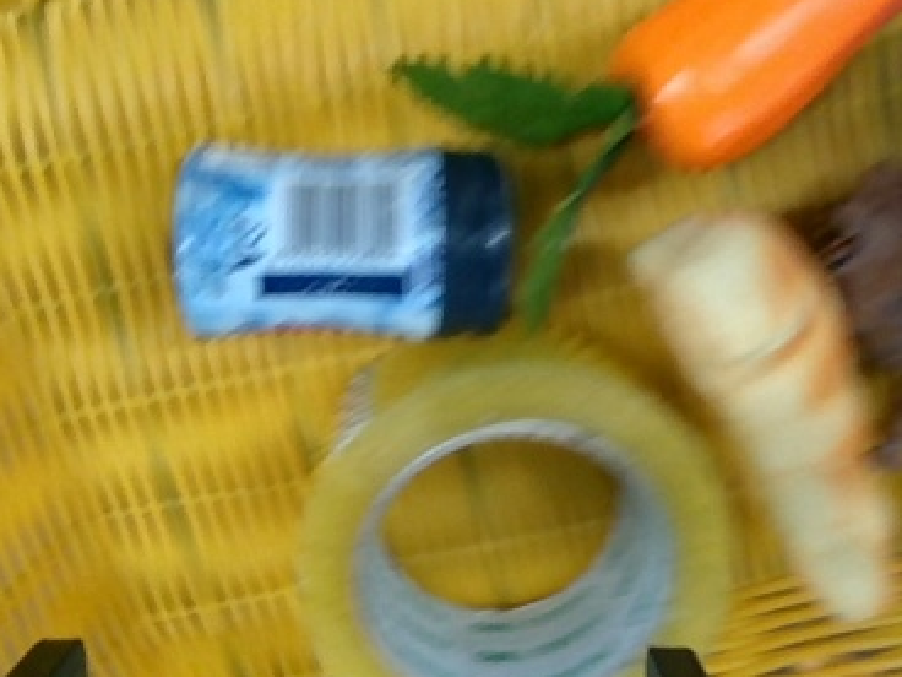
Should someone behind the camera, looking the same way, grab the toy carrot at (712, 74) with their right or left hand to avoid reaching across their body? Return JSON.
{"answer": "right"}
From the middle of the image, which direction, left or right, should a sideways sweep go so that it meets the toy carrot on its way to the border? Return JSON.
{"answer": "right"}
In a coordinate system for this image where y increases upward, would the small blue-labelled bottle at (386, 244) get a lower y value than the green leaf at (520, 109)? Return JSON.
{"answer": "yes"}
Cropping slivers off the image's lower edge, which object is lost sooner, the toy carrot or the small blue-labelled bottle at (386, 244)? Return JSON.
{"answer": "the small blue-labelled bottle"}
